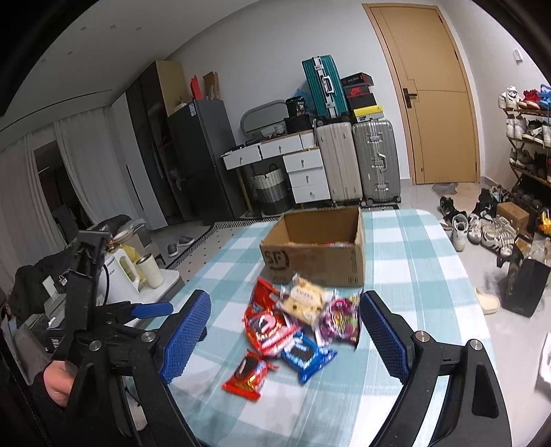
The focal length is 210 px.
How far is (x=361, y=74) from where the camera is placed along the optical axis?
139.0 cm

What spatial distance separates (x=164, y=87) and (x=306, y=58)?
5.720 ft

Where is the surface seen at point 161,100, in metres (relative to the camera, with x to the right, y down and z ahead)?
(-1.574, -1.750, 1.906)

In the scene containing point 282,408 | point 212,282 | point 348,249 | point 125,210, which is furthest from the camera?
point 125,210

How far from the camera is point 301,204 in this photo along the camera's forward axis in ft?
7.004

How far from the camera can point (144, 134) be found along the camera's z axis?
7.382ft

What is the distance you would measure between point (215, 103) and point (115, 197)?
7.310 feet

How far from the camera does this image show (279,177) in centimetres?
209.1

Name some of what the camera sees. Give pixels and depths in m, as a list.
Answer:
- purple candy pack [340,317]: 0.298 m

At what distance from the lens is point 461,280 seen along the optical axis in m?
0.302

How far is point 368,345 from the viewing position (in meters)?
0.274

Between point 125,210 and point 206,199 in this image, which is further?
point 125,210

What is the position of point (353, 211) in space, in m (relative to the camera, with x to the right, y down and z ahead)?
(0.160, -0.062, 0.478)

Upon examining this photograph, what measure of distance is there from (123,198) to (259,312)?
362.1cm

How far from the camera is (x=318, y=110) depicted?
159.2cm

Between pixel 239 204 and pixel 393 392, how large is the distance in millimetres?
2402

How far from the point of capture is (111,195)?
2.510 meters

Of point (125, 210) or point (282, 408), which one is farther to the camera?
point (125, 210)
